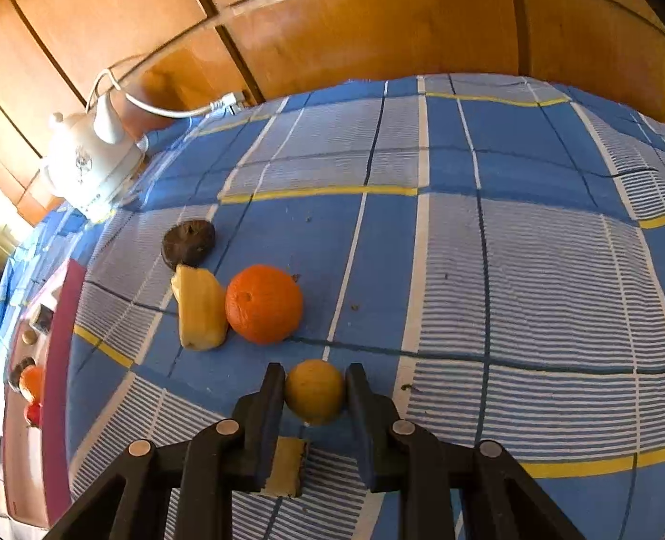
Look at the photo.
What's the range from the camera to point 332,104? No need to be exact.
I'd say 12 in.
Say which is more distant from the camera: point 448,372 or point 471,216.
Point 471,216 is further away.
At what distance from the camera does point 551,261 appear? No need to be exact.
About 5 in.
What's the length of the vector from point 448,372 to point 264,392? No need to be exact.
Estimated: 3 in.
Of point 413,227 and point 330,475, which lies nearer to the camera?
Point 330,475 is closer to the camera.
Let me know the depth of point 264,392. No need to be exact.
About 4 in from the camera.
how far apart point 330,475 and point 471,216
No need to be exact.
Around 6 in.
